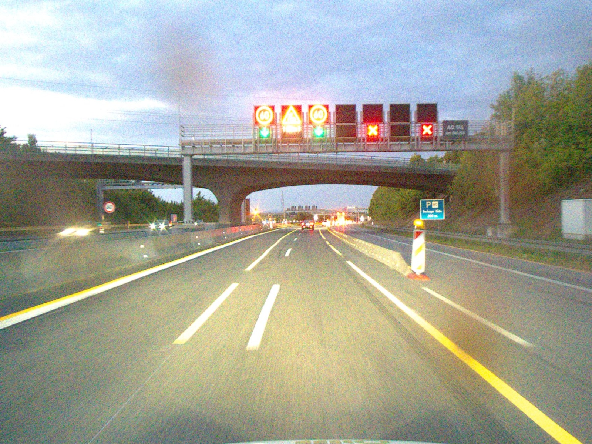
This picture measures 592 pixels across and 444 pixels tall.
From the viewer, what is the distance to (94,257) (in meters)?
16.4

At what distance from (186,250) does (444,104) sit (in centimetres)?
2084

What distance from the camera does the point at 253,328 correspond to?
860 cm

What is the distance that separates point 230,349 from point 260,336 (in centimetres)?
89

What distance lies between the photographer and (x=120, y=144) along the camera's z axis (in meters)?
60.1

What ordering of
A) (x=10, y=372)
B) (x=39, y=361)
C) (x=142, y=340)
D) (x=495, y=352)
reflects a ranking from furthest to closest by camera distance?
1. (x=142, y=340)
2. (x=495, y=352)
3. (x=39, y=361)
4. (x=10, y=372)

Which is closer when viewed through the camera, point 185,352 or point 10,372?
point 10,372

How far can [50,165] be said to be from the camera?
5929 centimetres

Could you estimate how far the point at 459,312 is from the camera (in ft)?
33.6

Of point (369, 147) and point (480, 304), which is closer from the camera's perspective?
point (480, 304)

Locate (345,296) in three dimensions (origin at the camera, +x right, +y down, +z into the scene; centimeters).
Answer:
(101, 146, 1230)

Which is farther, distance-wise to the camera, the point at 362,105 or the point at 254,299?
the point at 362,105

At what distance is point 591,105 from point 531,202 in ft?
31.6

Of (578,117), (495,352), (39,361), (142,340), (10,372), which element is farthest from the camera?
(578,117)

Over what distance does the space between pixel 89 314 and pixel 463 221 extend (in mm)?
53238

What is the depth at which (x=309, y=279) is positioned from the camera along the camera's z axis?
619 inches

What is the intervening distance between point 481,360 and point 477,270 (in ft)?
41.6

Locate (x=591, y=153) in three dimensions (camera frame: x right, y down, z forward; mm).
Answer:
(20000, -4404, 39980)

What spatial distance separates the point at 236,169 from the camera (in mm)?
66421

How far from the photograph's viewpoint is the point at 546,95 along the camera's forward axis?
54.1 metres

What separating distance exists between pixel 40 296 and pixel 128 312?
9.30ft

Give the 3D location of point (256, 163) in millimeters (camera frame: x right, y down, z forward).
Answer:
(-4357, -6115, 66029)

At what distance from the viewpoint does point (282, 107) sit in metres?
42.0
